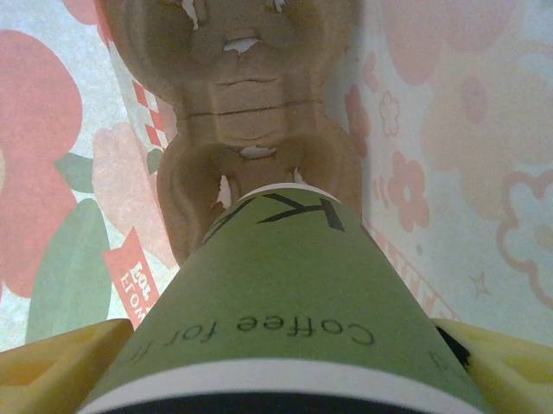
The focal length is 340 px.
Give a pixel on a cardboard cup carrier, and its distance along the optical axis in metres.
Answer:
(251, 129), 0.170 metres

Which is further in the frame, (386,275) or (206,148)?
(206,148)

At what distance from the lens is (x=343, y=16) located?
152mm

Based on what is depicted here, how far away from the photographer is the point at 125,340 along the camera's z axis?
0.285 feet

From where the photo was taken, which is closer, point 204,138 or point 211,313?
point 211,313

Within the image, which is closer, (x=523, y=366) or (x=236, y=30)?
(x=523, y=366)

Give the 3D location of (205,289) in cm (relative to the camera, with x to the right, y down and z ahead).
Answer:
(-1.4, 1.7, 7.1)

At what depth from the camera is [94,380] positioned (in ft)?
0.241

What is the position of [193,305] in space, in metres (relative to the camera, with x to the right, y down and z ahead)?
(-0.016, 0.019, 0.067)

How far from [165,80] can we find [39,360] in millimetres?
133

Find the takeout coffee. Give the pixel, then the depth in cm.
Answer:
(277, 319), 5.8 cm

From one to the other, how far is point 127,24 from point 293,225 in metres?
0.131

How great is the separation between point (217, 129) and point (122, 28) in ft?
0.201

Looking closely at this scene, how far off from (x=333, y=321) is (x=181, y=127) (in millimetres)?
138

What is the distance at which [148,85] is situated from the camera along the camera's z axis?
0.164m

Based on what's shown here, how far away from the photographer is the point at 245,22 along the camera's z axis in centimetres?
17.9

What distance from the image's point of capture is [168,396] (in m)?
0.047

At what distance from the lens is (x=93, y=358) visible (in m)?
0.073

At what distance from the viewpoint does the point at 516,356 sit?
69mm
